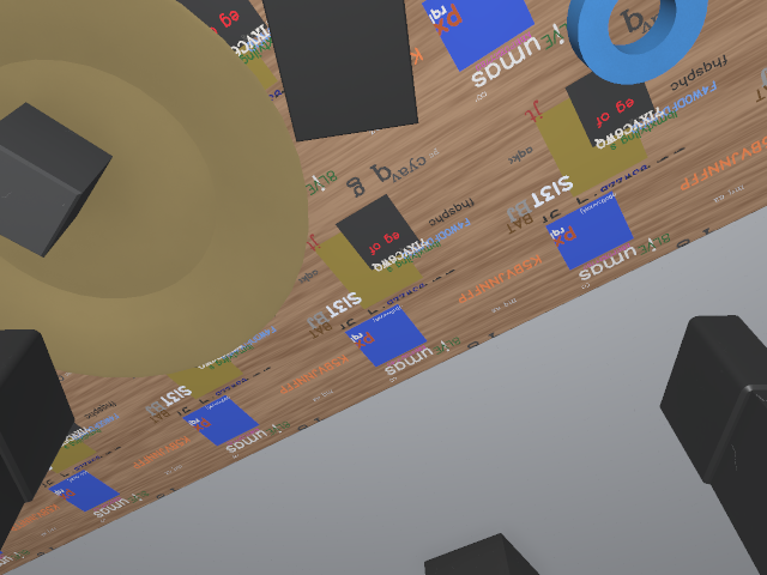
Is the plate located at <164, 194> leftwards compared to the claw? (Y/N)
Y
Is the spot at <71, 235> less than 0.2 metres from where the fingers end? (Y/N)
N
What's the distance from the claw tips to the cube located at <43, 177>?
0.260 metres in a straight line.
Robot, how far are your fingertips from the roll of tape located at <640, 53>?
roughly 0.272 metres
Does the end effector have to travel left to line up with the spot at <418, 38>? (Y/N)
N
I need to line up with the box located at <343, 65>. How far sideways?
My estimate is 0.009 metres to the left.
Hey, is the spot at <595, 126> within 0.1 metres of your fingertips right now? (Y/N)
N
